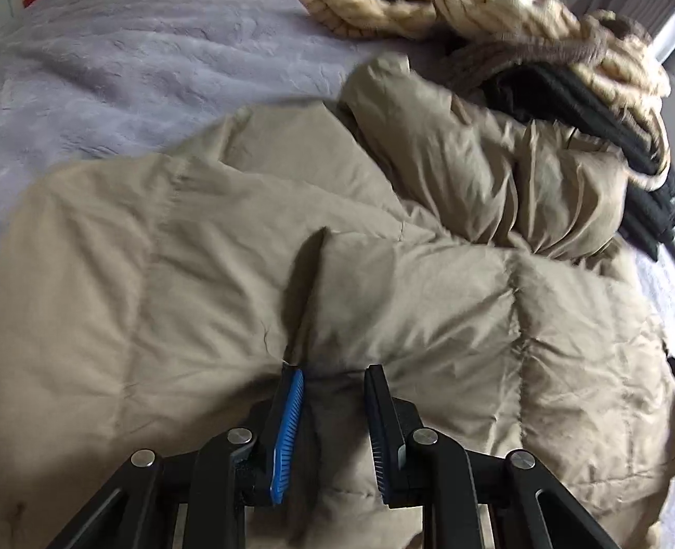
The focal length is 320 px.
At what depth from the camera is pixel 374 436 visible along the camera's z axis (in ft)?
0.280

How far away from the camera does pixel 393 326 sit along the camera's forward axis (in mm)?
108

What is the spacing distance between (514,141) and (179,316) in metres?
0.211

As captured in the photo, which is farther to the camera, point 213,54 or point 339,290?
point 213,54

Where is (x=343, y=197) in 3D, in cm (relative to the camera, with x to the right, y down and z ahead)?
(0.3, -3.3, 13.4)

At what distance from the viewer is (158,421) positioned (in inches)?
3.52

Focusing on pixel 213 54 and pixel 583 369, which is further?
pixel 213 54

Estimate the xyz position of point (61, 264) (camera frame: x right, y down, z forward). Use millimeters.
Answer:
(-110, -6, 92)

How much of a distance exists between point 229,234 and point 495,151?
157mm

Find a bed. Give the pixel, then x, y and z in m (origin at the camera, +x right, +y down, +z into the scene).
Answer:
[133, 73], at (-0.186, -0.189, 0.207)

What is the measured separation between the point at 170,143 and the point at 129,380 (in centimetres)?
16.2

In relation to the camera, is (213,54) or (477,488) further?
(213,54)

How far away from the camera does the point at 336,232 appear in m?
0.119

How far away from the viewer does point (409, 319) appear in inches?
4.34

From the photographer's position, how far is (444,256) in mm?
125

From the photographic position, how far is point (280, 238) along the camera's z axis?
11.8 cm

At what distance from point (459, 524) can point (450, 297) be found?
0.086 m

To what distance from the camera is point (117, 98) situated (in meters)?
0.195
